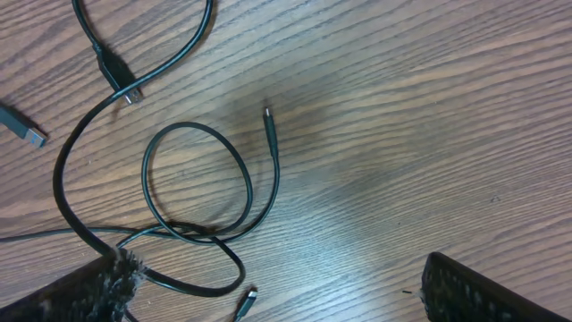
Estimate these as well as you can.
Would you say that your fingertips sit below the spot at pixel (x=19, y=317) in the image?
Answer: No
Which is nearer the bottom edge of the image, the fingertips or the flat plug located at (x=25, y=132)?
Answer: The fingertips
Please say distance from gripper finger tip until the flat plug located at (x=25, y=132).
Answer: Approx. 25.6 centimeters
